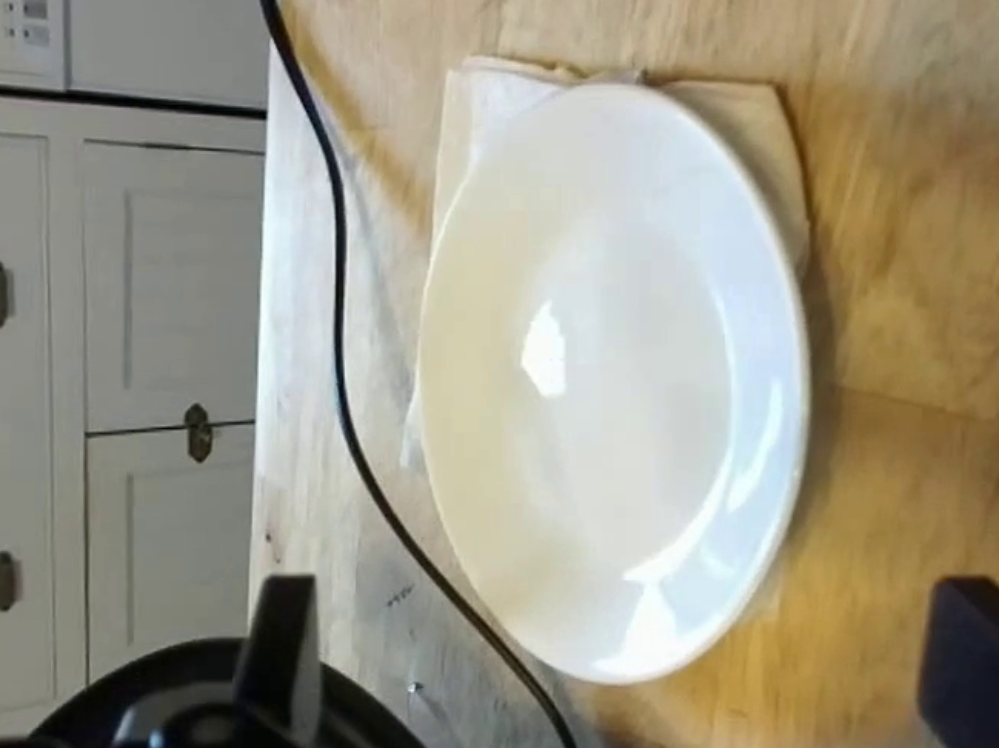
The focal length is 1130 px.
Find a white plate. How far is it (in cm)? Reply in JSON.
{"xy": [613, 377], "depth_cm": 34.2}
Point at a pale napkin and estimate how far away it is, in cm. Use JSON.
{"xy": [767, 123], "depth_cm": 28.3}
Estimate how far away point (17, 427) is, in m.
1.381
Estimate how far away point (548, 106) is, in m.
0.334
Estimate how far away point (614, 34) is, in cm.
33.3
